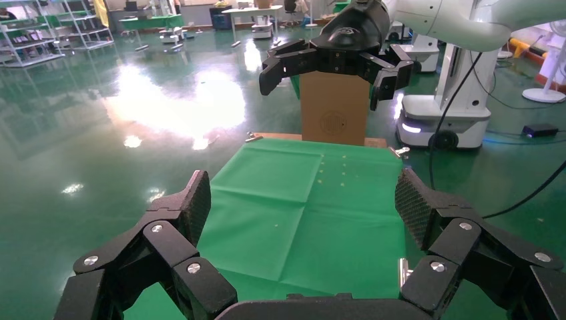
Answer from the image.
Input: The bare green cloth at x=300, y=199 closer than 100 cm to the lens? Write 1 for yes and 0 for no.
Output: 1
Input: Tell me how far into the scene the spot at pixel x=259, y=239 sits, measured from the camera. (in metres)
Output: 0.720 m from the camera.
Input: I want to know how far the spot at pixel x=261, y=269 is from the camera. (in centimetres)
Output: Somewhere near 64.9 cm.
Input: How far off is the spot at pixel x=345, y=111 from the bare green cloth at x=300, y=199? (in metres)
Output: They're about 1.047 m apart.
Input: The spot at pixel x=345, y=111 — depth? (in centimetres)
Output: Estimated at 174.7 cm.
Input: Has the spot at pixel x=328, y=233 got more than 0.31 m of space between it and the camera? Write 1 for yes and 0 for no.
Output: 1
